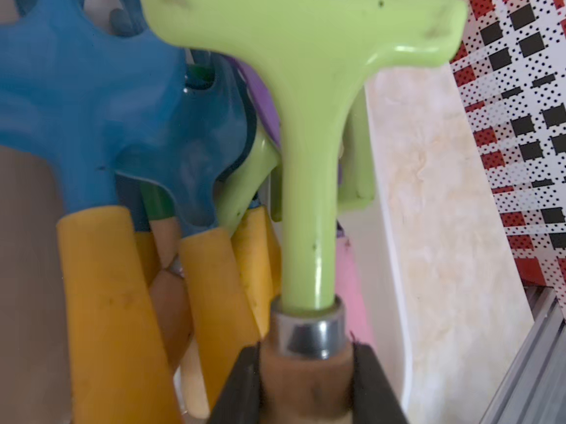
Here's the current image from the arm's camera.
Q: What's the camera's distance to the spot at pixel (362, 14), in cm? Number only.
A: 6.6
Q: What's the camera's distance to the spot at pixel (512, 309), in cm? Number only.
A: 35.7
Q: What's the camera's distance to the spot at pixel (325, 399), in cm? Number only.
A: 7.4
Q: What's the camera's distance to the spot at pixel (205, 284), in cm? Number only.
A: 11.6
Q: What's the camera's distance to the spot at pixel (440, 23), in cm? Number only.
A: 6.9
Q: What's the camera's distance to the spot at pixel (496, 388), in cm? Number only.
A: 32.4
